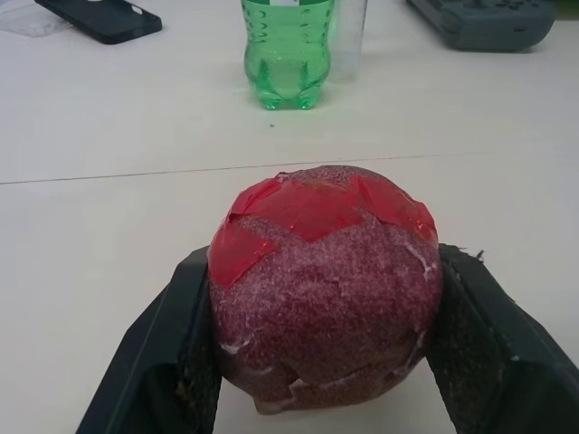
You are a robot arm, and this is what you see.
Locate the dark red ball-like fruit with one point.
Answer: (323, 285)
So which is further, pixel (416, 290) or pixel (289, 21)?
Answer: Pixel (289, 21), by depth.
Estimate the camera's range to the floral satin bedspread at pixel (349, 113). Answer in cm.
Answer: I can't find the floral satin bedspread in this picture.
